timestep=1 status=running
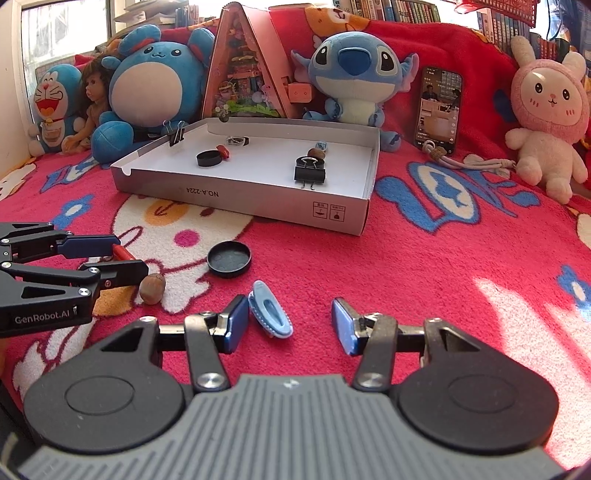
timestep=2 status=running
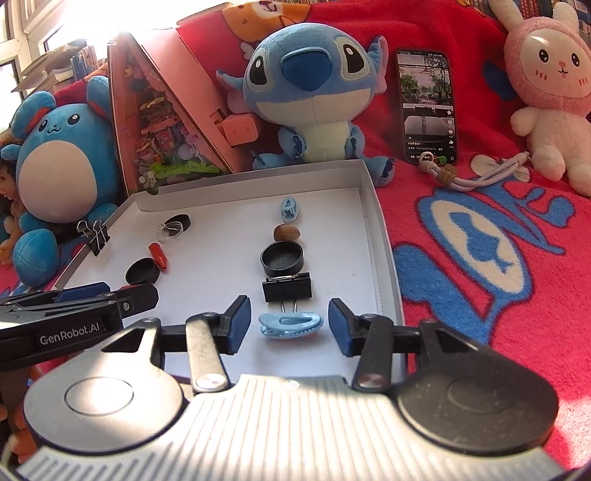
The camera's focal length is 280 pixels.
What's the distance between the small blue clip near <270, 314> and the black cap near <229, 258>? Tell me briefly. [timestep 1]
Somewhere around 6.9 cm.

